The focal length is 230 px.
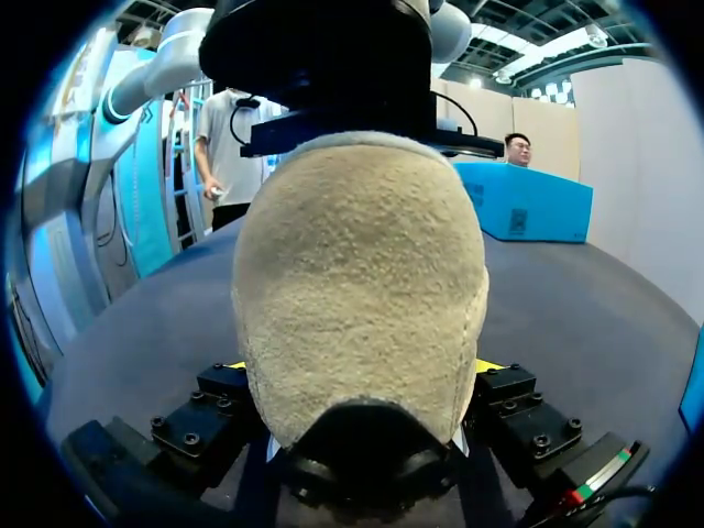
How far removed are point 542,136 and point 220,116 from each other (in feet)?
9.24

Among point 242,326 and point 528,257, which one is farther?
point 528,257

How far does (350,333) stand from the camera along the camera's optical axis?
2.00 inches

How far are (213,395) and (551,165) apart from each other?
2.85m

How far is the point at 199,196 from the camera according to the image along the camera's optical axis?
1.18 m

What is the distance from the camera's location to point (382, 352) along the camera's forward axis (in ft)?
0.17

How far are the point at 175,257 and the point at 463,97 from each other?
2.55m

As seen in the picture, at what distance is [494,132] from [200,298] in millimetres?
2642

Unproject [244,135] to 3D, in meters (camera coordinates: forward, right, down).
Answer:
(0.895, -0.612, -0.671)

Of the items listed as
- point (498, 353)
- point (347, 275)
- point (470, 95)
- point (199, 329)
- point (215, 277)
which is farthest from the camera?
point (470, 95)

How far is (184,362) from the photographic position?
128 millimetres

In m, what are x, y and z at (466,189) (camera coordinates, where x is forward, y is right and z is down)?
(0.487, 0.234, -0.190)

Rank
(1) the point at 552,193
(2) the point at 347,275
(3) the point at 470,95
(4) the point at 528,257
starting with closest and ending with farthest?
1. (2) the point at 347,275
2. (4) the point at 528,257
3. (1) the point at 552,193
4. (3) the point at 470,95

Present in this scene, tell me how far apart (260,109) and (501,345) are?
4.431 ft

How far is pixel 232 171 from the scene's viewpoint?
90.5 cm

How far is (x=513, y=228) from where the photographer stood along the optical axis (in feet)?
1.19

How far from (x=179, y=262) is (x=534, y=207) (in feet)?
2.19

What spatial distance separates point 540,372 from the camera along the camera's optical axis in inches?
4.52

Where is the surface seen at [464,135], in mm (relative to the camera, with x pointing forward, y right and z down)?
(86, 44, -61)

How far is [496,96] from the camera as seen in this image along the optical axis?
1664mm

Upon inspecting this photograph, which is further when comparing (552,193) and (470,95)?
(470,95)

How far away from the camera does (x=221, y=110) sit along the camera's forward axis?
0.75 metres

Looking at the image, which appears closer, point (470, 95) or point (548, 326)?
point (548, 326)
